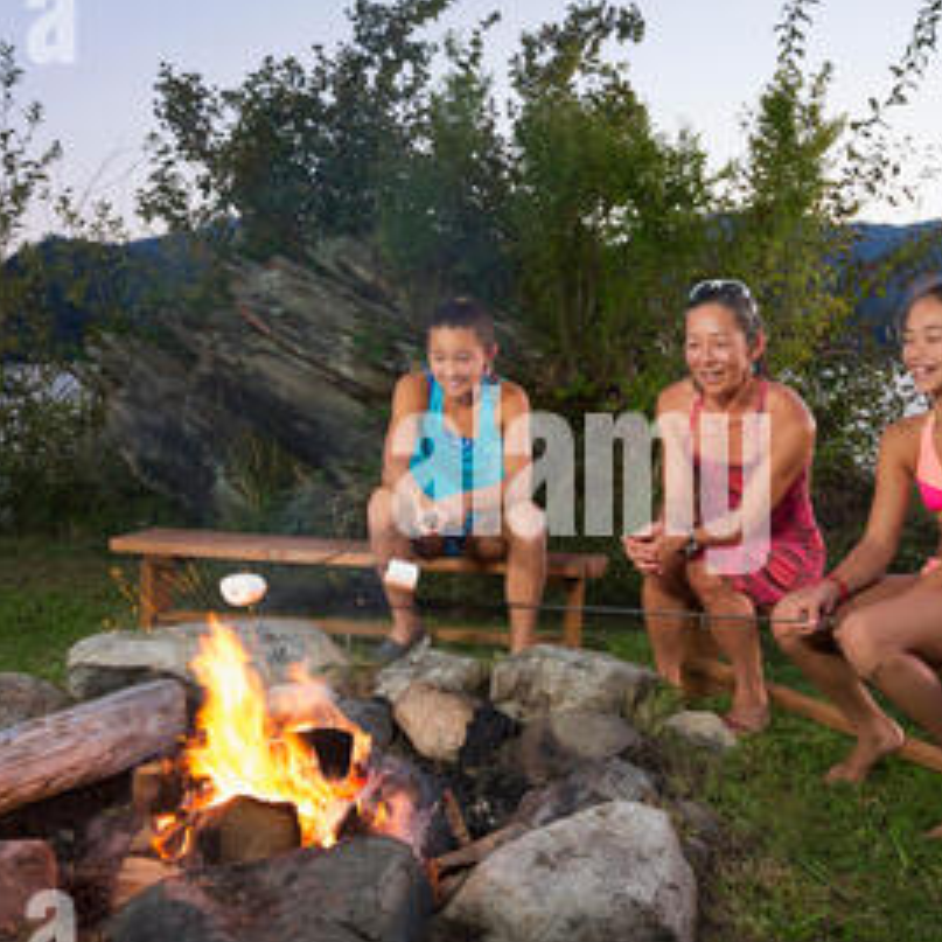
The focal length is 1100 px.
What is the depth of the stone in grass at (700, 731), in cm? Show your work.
Edges: (673, 713), (736, 747)
Actual size ≈ 28.8 cm
Apparent size = √((736 − 673)² + (747 − 713)²) = 72 px
Depth = focal length × actual size ÷ apparent size = 1100 × 28.8 ÷ 72 = 440.0 cm
